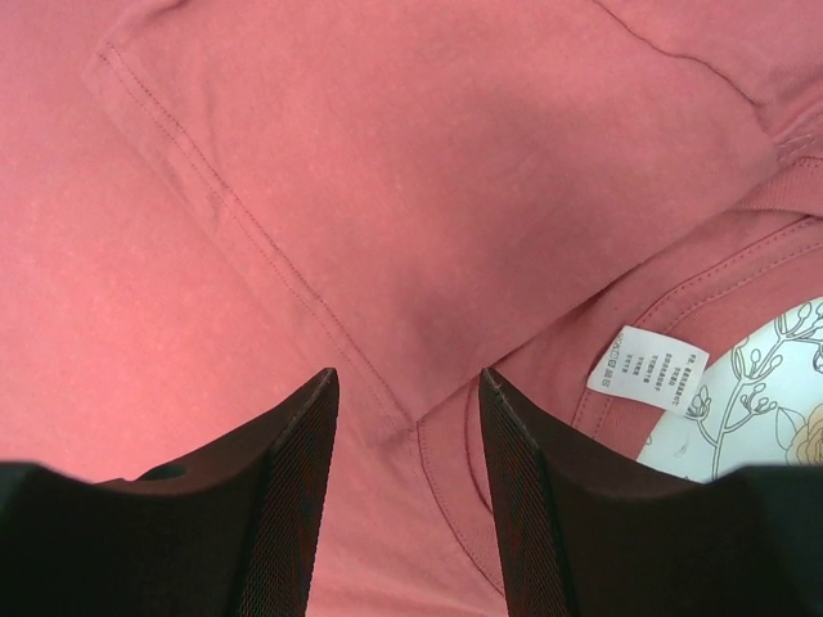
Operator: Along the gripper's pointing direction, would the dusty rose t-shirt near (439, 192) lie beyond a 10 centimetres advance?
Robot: No
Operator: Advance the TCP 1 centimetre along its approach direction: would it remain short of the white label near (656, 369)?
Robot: Yes
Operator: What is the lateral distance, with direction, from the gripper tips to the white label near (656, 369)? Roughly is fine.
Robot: 9 centimetres right
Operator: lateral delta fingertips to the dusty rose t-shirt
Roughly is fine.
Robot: 1 centimetre right
